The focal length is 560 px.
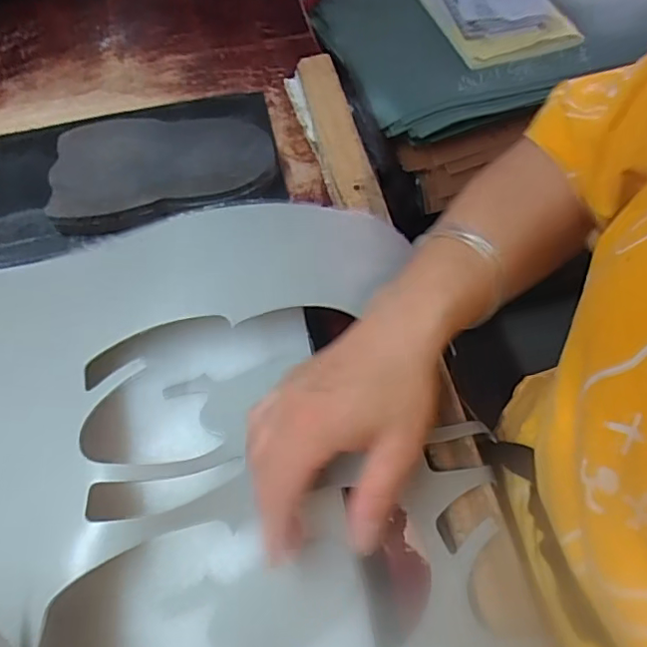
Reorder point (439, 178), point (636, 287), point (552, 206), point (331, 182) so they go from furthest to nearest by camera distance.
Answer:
point (439, 178) → point (331, 182) → point (552, 206) → point (636, 287)

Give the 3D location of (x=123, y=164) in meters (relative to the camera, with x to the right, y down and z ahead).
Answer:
(-0.173, -0.137, 0.483)

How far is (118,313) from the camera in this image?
0.40m

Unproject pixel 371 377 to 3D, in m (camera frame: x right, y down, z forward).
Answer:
(0.023, 0.026, 0.266)

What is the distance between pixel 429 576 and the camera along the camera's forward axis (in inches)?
11.65

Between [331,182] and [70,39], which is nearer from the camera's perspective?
[331,182]

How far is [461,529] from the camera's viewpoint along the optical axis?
31.5 cm

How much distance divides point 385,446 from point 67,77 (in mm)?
550

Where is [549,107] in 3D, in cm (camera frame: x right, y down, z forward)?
(13.8, -13.2, 34.2)

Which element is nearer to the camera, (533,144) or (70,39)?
(533,144)

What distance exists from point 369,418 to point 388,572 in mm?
95

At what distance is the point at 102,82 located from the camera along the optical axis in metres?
0.58

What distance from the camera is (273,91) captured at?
57.3 centimetres

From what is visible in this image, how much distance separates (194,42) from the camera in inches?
24.53

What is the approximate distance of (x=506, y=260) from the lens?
1.057 feet

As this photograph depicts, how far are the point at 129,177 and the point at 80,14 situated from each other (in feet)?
1.03

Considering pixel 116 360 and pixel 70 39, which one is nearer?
pixel 116 360

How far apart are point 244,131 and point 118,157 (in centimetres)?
11.2

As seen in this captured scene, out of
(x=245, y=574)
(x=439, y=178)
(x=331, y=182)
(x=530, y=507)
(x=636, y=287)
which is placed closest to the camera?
(x=636, y=287)

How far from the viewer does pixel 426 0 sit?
3.508 ft

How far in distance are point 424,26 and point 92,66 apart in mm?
680

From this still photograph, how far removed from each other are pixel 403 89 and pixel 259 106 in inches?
21.72

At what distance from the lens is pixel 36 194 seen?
0.51 metres
